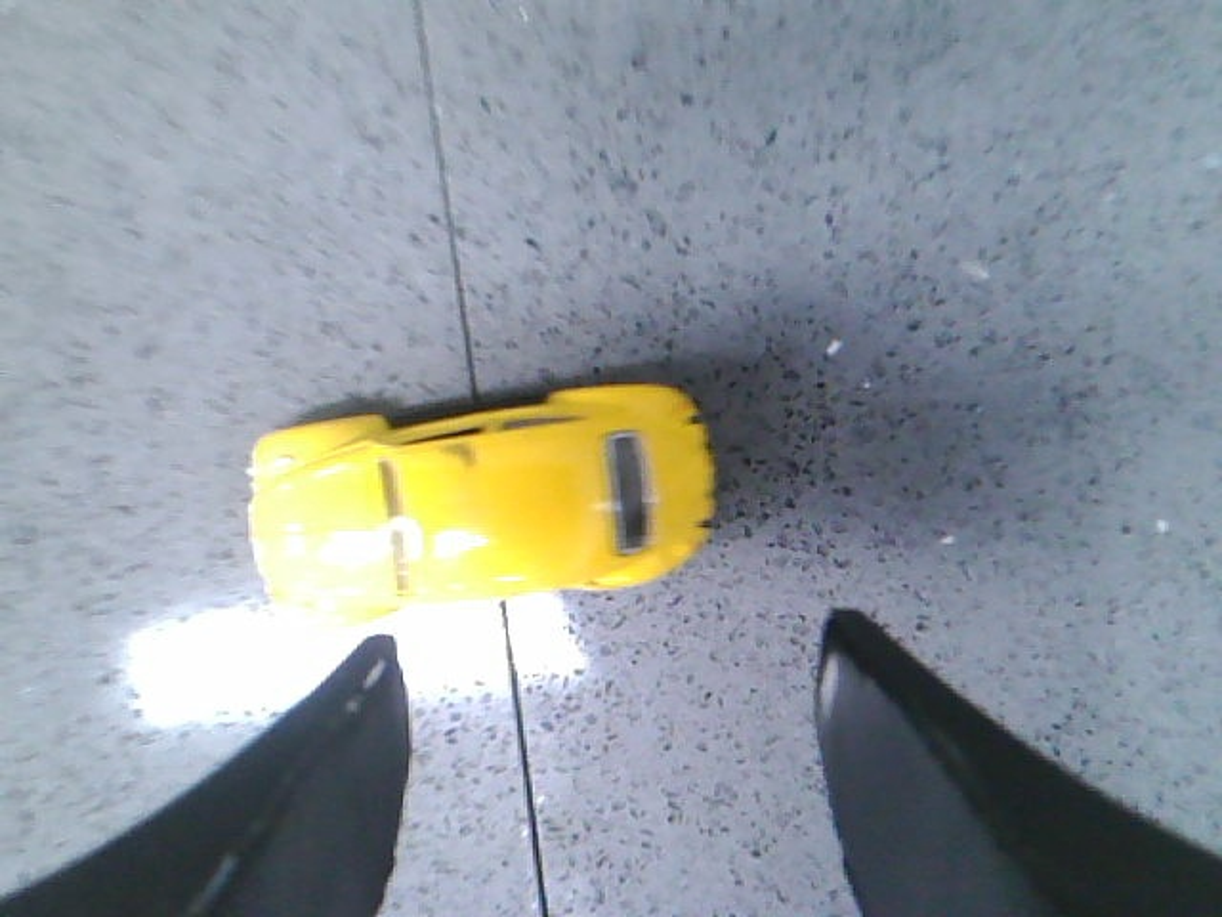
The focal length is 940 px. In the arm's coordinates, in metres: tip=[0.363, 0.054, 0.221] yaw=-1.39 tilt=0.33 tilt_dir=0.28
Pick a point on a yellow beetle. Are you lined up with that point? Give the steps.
Yellow beetle: pixel (583, 488)
Spot straight below the gripper: (639, 571)
Error right in the image ~ -0.011 m
Error up in the image ~ 0.019 m
Image right, in the arm's axes = (cos(yaw), sin(yaw)) = (cos(-1.39), sin(-1.39)) = (0.180, -0.984)
Image up, in the arm's axes = (-sin(yaw), cos(yaw)) = (0.984, 0.180)
Move = error right * image right + error up * image up = -0.011 * (0.180, -0.984) + 0.019 * (0.984, 0.180) = (0.017, 0.014) m
New position = tip + move = (0.363, 0.054) + (0.017, 0.014) = (0.380, 0.068) m
Distance to move = sqrt(0.017**2 + 0.014**2) = 0.022 m
Lined up (within 0.02 m)? 0.022 >= 0.02, so no
